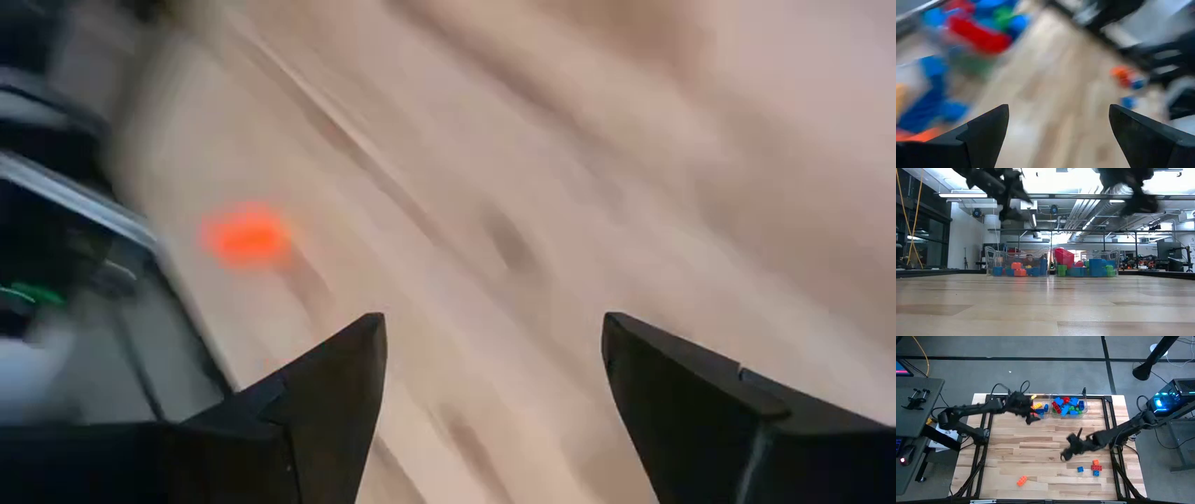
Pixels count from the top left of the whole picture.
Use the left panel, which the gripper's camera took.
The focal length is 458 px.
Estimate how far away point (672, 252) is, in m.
0.22
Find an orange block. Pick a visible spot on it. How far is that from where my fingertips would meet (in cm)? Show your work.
Where the fingertips would meet: pixel (501, 331), depth ≈ 10.9 cm
Orange block: pixel (247, 234), depth ≈ 39.0 cm
Ahead = object depth − fingertip depth = 39.0 − 10.9 = 28.1 cm
Right of the fingertips ≈ -19.0 cm
Down from the fingertips ≈ -3.5 cm
Total distance = √(ahead² + right² + down²) = √(28.1² + (-19.0)² + (-3.5)²) = 34.1 cm
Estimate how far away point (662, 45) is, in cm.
23.1
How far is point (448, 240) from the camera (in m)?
0.29
